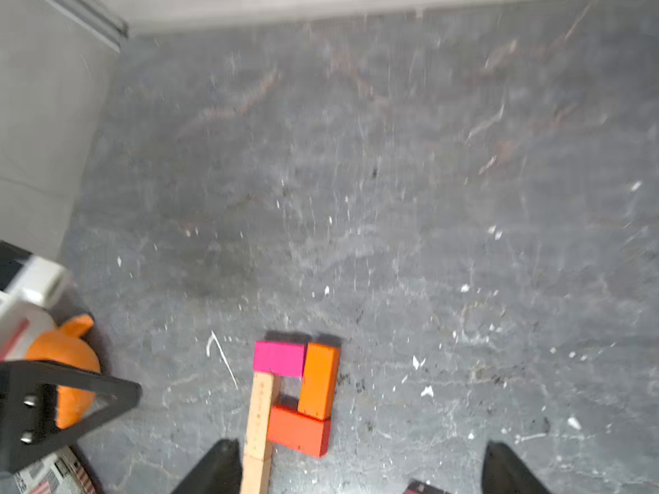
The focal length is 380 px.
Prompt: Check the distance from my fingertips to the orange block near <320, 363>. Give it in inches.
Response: Around 10.8 inches.

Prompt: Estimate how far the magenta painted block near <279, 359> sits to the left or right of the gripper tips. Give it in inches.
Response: Left 3.5 inches.

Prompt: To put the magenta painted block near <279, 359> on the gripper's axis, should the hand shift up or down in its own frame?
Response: Down.

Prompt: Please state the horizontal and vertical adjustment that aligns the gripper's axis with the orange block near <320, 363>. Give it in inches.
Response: Left 1.8 inches, then down 6.6 inches.

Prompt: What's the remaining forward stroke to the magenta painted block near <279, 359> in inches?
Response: Around 8.9 inches.

